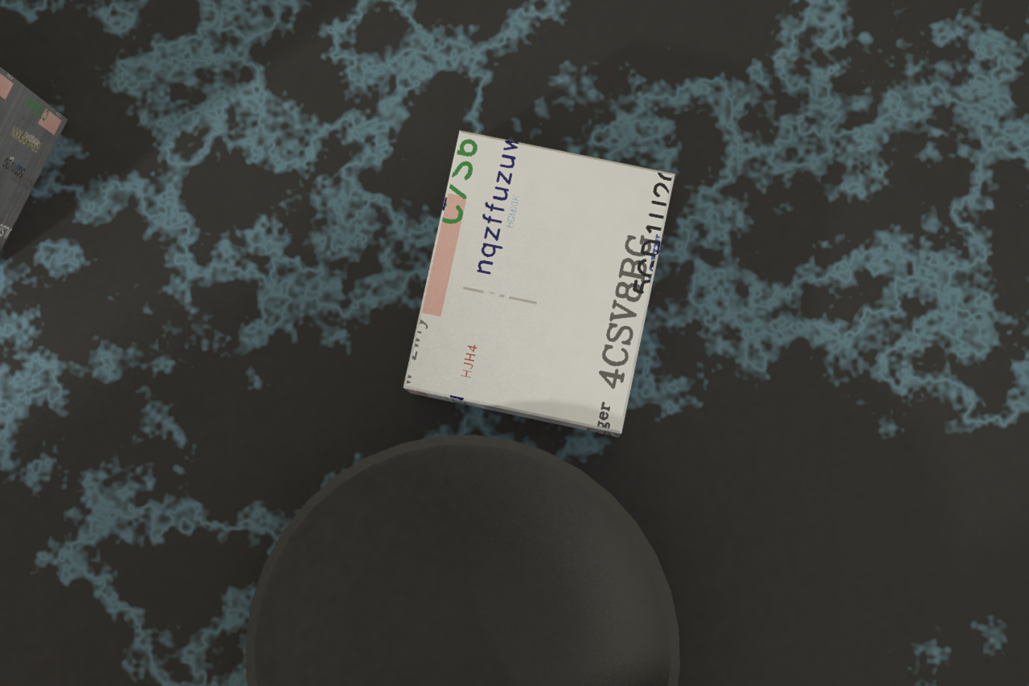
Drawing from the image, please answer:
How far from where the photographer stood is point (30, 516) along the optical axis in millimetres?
571

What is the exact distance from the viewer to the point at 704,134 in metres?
0.577

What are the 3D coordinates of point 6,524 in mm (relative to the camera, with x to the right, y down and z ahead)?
(-175, 62, 571)

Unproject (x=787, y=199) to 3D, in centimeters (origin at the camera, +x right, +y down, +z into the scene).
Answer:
(9.4, -5.0, 57.4)

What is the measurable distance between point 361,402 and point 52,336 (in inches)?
4.35

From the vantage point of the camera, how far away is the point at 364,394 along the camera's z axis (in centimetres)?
57.2

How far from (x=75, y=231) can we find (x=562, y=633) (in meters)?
0.219

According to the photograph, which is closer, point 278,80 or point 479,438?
point 479,438

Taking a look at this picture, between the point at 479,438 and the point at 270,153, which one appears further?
the point at 270,153

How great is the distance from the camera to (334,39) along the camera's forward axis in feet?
1.919

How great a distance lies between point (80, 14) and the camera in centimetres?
58.9

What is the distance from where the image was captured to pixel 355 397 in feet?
1.877

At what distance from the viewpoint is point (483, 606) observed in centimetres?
56.0

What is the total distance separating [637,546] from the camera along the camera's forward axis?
53.0 cm

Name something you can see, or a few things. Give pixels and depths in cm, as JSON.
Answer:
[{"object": "box", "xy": [539, 283], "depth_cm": 54.6}]

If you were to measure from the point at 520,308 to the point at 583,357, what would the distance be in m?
0.026

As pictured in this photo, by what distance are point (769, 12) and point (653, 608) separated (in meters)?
0.211
